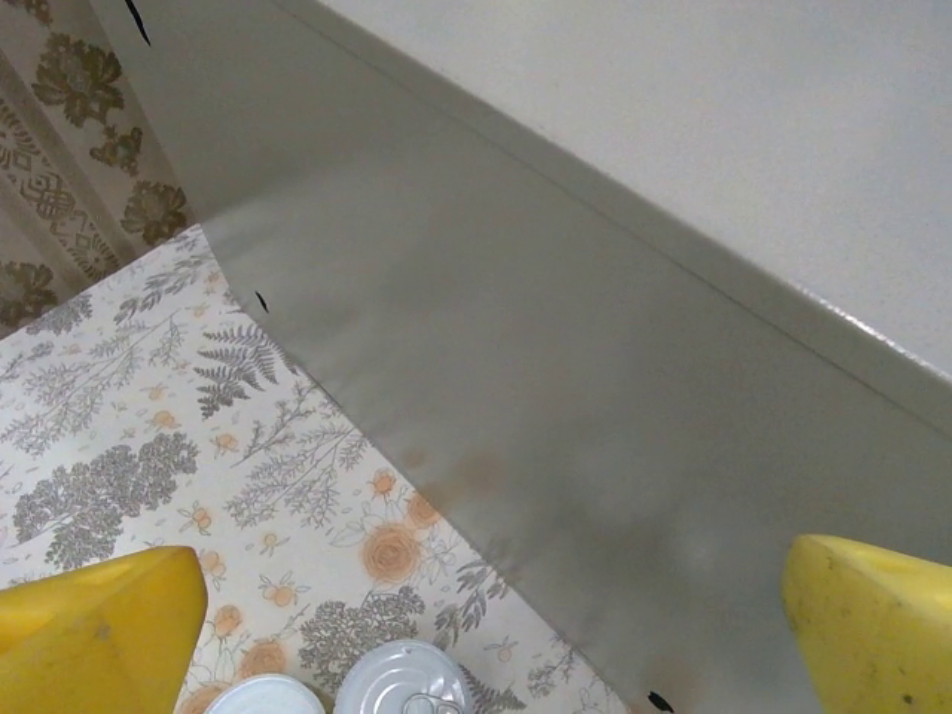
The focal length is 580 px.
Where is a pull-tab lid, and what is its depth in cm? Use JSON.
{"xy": [402, 677], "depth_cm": 32.1}
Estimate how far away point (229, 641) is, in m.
0.381
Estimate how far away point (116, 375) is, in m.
0.492
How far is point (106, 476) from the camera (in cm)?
44.2
